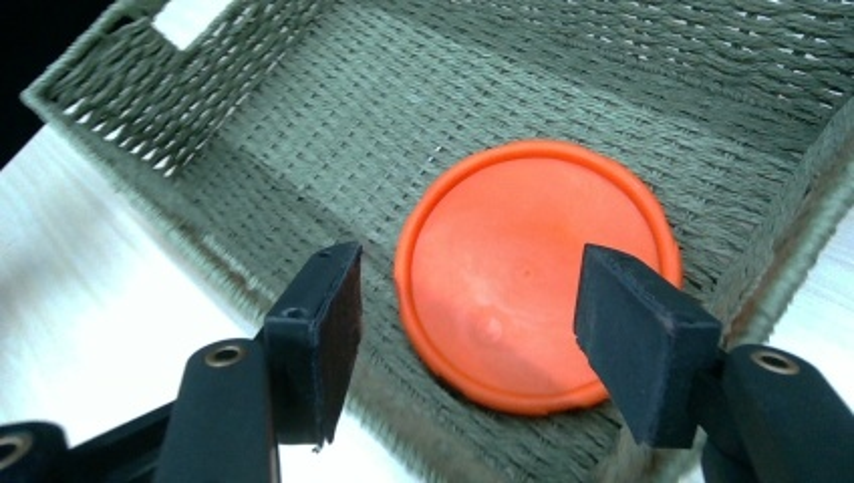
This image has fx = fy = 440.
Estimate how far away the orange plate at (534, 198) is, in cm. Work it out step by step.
True span ≈ 14.8 cm
Edge pixels: (455, 386), (604, 157)
Apparent span = √((604 - 455)² + (386 - 157)²) = 273 px
Depth = focal length × true span / apparent span = 440 × 14.8 / 273 = 23.9 cm
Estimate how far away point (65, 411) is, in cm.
32.4
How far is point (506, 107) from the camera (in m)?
0.302
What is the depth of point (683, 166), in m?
0.252
